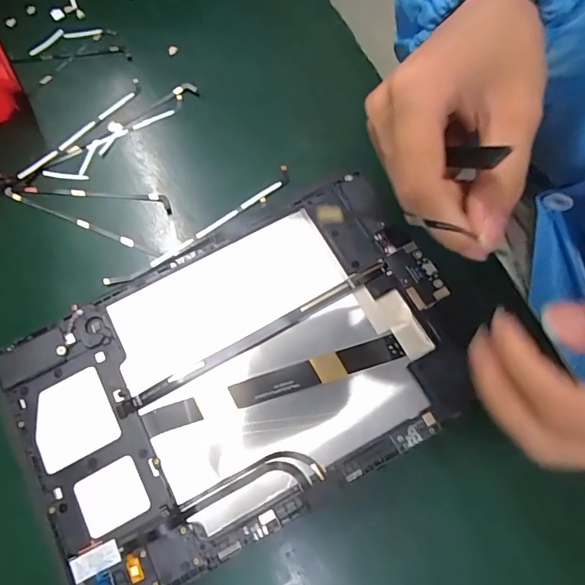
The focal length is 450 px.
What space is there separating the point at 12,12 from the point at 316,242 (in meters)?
0.328

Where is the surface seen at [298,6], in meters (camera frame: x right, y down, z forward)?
(0.003, -0.234, 0.359)

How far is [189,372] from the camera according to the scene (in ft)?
0.771

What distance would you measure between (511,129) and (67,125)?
28.7 cm

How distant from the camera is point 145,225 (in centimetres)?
29.1

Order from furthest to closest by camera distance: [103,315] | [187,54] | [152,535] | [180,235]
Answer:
[187,54] → [180,235] → [103,315] → [152,535]

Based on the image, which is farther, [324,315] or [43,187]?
[43,187]

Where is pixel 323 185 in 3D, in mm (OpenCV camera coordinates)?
(17, -67, 279)

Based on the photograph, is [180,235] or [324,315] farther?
[180,235]

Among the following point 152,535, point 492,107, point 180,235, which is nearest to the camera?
point 492,107

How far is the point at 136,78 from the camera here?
32.5 centimetres

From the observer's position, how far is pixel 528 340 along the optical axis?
0.191 meters

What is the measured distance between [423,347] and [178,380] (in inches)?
5.24

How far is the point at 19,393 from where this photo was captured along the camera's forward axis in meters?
0.230

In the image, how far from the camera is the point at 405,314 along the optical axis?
0.255 meters

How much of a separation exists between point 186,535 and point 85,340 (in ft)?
0.372

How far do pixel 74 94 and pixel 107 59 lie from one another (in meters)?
0.039

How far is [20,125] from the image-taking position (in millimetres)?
310

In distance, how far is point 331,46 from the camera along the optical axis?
0.345m

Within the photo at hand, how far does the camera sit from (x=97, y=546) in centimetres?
21.1

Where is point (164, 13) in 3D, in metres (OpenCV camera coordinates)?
(-0.108, -0.232, 0.354)
